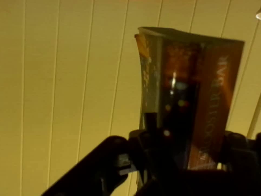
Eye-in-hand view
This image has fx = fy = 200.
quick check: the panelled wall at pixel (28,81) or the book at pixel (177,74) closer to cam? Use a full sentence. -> In the comparison between the panelled wall at pixel (28,81) and the book at pixel (177,74), the closer to the camera is the book.
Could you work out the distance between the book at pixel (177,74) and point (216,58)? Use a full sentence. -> In the real scene, the book at pixel (177,74) and point (216,58) are separated by 2.2 centimetres, point to point.
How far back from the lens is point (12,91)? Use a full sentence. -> From the viewpoint of this photo, point (12,91) is 54.8 centimetres away.
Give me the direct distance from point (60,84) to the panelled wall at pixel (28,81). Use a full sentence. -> The real-world distance between point (60,84) and the panelled wall at pixel (28,81) is approximately 8.5 centimetres.
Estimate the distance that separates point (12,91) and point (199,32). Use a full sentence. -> Measured in 3D, the distance from point (12,91) to point (199,32) is 51.6 centimetres.
